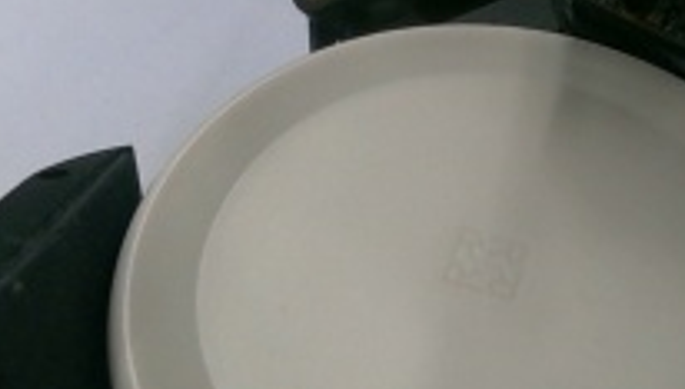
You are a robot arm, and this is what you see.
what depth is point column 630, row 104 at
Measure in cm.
8.7 cm or so.

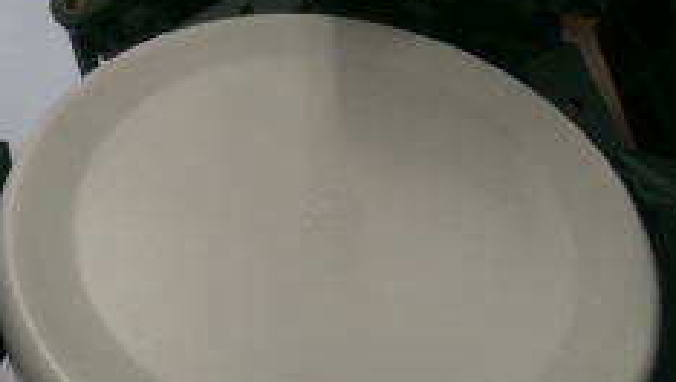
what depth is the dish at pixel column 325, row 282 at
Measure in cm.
7.2 cm or so.

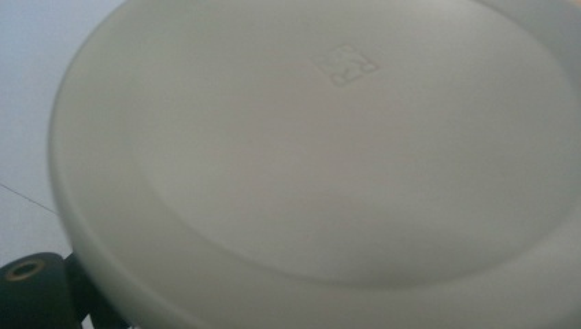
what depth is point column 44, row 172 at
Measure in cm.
17.0 cm or so.

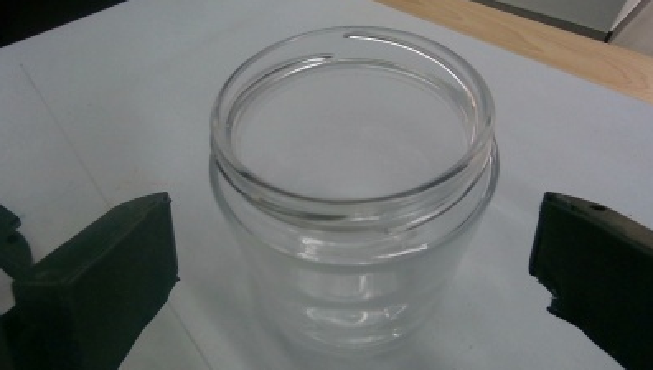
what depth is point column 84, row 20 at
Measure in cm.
36.8 cm or so.

